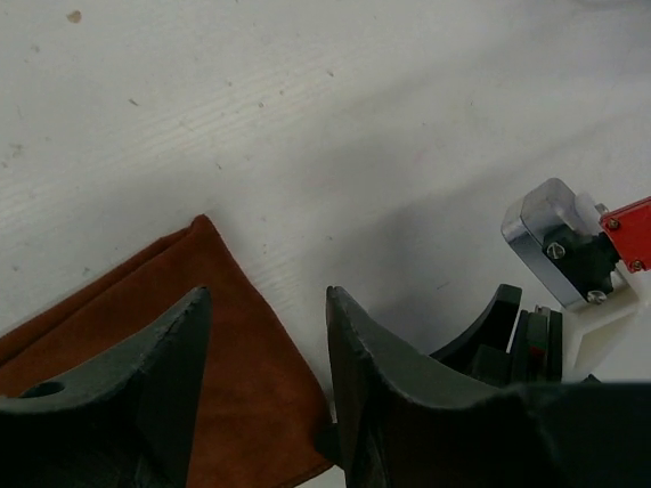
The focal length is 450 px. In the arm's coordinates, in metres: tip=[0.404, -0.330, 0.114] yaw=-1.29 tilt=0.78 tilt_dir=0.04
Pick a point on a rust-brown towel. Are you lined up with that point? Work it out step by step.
Rust-brown towel: pixel (261, 413)
Spot straight below the gripper: (234, 246)
Error right in the picture ≈ 0.014 m
Error up in the picture ≈ -0.093 m
Picture right, in the arm's axes = (cos(yaw), sin(yaw)) = (cos(-1.29), sin(-1.29)) = (0.277, -0.961)
Picture up, in the arm's axes = (-sin(yaw), cos(yaw)) = (0.961, 0.277)
Move = error right * picture right + error up * picture up = 0.014 * (0.277, -0.961) + (-0.093) * (0.961, 0.277) = (-0.085, -0.039) m
New position = tip + move = (0.404, -0.330) + (-0.085, -0.039) = (0.319, -0.369) m
Length of the move = sqrt((-0.085)^2 + (-0.039)^2) = 0.094 m
Lined up (within 0.02 m)? 0.094 >= 0.02, so no
